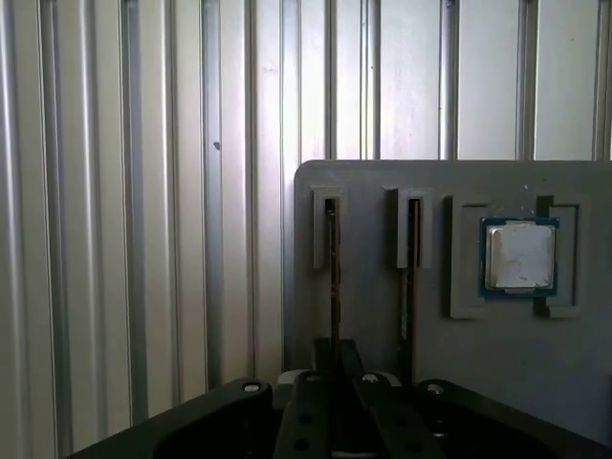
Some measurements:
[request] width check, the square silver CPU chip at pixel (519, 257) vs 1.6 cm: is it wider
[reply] yes
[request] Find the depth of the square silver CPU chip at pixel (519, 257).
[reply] 17.1 cm
